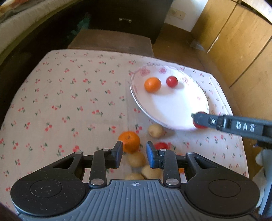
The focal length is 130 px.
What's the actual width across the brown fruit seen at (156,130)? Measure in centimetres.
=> Around 2.6 cm
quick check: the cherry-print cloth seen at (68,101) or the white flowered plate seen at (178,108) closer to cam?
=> The cherry-print cloth
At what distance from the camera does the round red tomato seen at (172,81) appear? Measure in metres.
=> Around 0.288 m
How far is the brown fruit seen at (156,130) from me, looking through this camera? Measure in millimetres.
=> Around 212 mm
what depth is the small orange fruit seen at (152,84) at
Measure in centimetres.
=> Around 25.8 cm
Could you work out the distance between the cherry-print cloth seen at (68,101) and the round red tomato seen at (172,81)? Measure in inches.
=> Around 9.2 in
